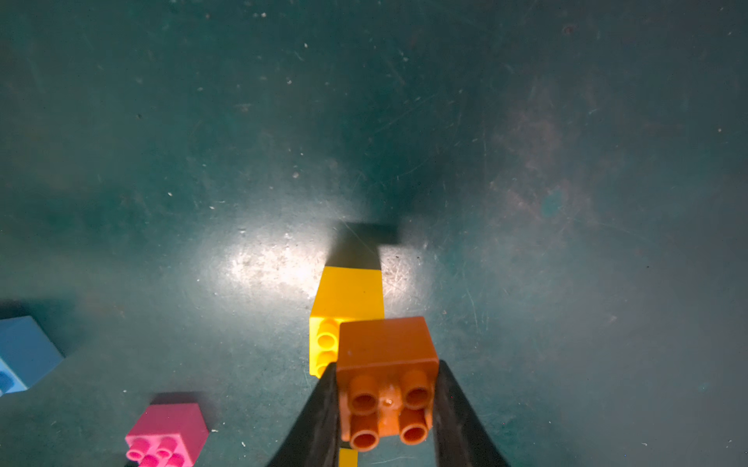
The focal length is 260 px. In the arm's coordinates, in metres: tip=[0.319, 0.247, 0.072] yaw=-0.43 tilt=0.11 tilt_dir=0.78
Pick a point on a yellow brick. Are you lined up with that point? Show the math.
Yellow brick: pixel (349, 299)
Going straight down, the gripper lands at: (379, 379)
Error right in the picture ~ -0.013 m
Error up in the picture ~ 0.009 m
Picture right, in the arm's axes = (cos(yaw), sin(yaw)) = (cos(-0.43), sin(-0.43)) = (0.909, -0.417)
Picture up, in the arm's axes = (-sin(yaw), cos(yaw)) = (0.417, 0.909)
Move = error right * picture right + error up * picture up = -0.013 * (0.909, -0.417) + 0.009 * (0.417, 0.909) = (-0.008, 0.014) m
New position = tip + move = (0.319, 0.247) + (-0.008, 0.014) = (0.311, 0.261) m
Distance to move = sqrt((-0.008)**2 + 0.014**2) = 0.016 m
Lined up (within 0.02 m)? 0.016 < 0.02, so yes
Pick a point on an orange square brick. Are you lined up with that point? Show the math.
Orange square brick: pixel (388, 360)
Going straight down, the gripper lands at: (379, 379)
Error right in the picture ~ 0.002 m
Error up in the picture ~ 0.023 m
Picture right, in the arm's axes = (cos(yaw), sin(yaw)) = (cos(-0.43), sin(-0.43)) = (0.909, -0.417)
Picture up, in the arm's axes = (-sin(yaw), cos(yaw)) = (0.417, 0.909)
Move = error right * picture right + error up * picture up = 0.002 * (0.909, -0.417) + 0.023 * (0.417, 0.909) = (0.011, 0.020) m
New position = tip + move = (0.319, 0.247) + (0.011, 0.020) = (0.330, 0.267) m
Distance to move = sqrt(0.011**2 + 0.020**2) = 0.023 m
Lined up (within 0.02 m)? 0.023 >= 0.02, so no
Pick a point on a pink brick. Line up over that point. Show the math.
Pink brick: pixel (167, 438)
Going straight down, the gripper lands at: (379, 379)
Error right in the picture ~ -0.129 m
Error up in the picture ~ -0.090 m
Picture right, in the arm's axes = (cos(yaw), sin(yaw)) = (cos(-0.43), sin(-0.43)) = (0.909, -0.417)
Picture up, in the arm's axes = (-sin(yaw), cos(yaw)) = (0.417, 0.909)
Move = error right * picture right + error up * picture up = -0.129 * (0.909, -0.417) + (-0.090) * (0.417, 0.909) = (-0.155, -0.028) m
New position = tip + move = (0.319, 0.247) + (-0.155, -0.028) = (0.164, 0.219) m
Distance to move = sqrt((-0.155)**2 + (-0.028)**2) = 0.158 m
Lined up already (within 0.02 m)? 0.158 >= 0.02, so no
